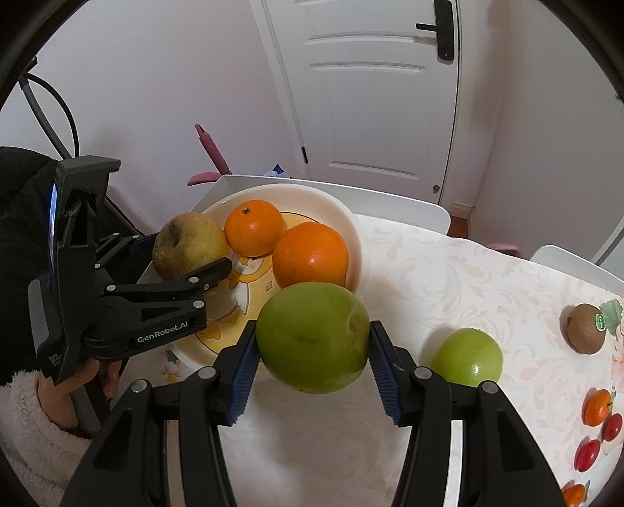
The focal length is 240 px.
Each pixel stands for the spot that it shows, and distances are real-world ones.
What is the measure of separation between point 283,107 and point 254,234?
1.10 m

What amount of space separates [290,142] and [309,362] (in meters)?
1.30

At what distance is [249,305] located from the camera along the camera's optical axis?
205mm

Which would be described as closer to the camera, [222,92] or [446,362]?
[446,362]

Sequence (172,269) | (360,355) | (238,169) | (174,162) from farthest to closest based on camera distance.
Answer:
1. (238,169)
2. (174,162)
3. (172,269)
4. (360,355)

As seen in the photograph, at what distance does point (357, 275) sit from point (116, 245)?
21.0 cm

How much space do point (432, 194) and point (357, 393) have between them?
121.3 cm

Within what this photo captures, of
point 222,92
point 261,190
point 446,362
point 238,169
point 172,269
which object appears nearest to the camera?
point 446,362

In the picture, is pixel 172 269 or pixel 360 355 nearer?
pixel 360 355

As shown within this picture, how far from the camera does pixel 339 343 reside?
0.297 ft

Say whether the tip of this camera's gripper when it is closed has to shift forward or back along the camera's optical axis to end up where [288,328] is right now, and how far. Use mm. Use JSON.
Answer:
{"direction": "back", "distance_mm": 35}

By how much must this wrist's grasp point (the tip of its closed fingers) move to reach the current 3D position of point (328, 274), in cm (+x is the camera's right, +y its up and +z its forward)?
(1.0, 3.1, 3.7)

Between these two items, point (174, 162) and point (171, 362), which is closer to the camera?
point (171, 362)

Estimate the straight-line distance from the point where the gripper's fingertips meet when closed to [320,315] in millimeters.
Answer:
39

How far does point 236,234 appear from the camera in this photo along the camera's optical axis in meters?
0.20

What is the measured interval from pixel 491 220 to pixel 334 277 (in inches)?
35.19

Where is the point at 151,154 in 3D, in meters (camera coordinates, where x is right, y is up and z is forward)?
(-0.474, 0.330, 0.532)

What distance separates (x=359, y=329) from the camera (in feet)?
0.33

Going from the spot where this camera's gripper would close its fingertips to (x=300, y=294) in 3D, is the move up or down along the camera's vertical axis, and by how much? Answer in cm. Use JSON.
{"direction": "up", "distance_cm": 2.4}

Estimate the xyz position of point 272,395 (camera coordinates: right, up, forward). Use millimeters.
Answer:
(-31, -99, 163)

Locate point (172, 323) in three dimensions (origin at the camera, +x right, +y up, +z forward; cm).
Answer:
(-7.8, -3.2, 11.5)

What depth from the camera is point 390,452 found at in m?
0.12

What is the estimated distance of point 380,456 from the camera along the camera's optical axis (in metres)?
0.12

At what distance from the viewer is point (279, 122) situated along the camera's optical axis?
3.374 ft

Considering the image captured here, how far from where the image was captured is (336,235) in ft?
0.57

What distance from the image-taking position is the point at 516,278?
17.0 cm

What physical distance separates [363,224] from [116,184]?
25.59 inches
